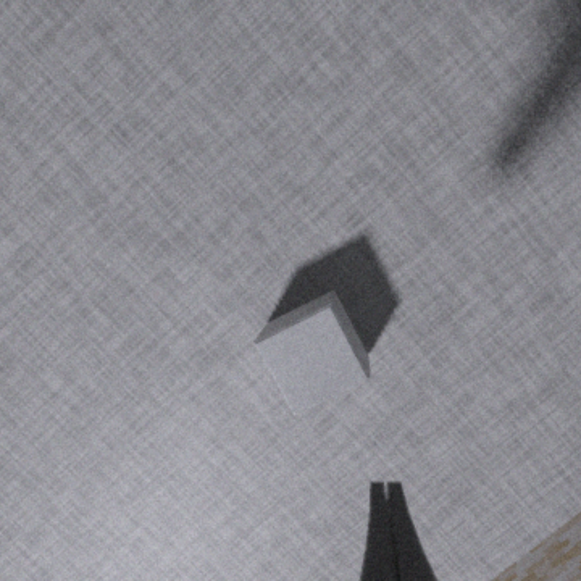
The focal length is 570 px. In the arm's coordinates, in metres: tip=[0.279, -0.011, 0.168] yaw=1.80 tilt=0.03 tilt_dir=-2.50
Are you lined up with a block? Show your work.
Block: pixel (313, 352)
Where the gripper would land: (371, 370)
Offset right in the image ≈ -0.022 m
Offset up in the image ≈ 0.015 m
Image right, in the arm's axes = (cos(yaw), sin(yaw)) = (cos(1.80), sin(1.80)) = (-0.227, 0.974)
Image up, in the arm's axes = (-sin(yaw), cos(yaw)) = (-0.974, -0.227)
Move = offset right * image right + offset up * image up = -0.022 * (-0.227, 0.974) + 0.015 * (-0.974, -0.227) = (-0.010, -0.025) m
New position = tip + move = (0.279, -0.011) + (-0.010, -0.025) = (0.269, -0.036) m
Length of the move = sqrt((-0.010)^2 + (-0.025)^2) = 0.027 m
Lined up (within 0.02 m)? 0.027 >= 0.02, so no
